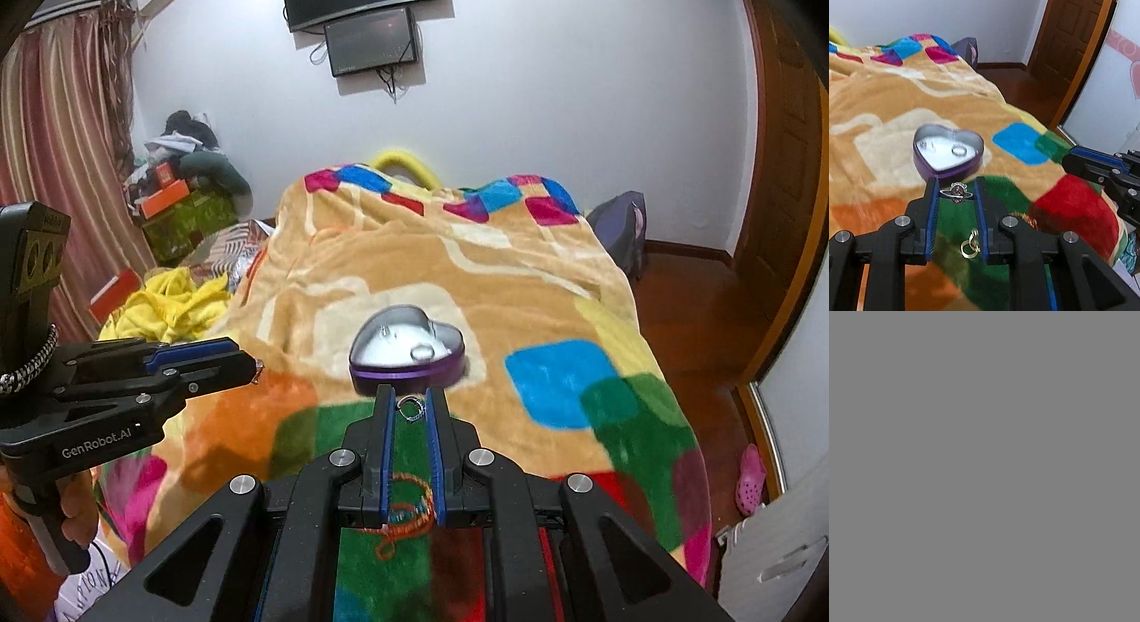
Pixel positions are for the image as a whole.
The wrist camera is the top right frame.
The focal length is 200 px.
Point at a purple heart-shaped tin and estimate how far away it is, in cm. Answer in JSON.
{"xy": [949, 148], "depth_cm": 28.6}
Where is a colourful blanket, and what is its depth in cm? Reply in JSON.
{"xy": [843, 119], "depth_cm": 30.3}
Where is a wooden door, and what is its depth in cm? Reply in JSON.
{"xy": [1080, 2], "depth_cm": 128.3}
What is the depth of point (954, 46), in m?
1.500
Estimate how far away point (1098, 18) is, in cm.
76.3
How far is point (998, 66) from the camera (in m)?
2.058
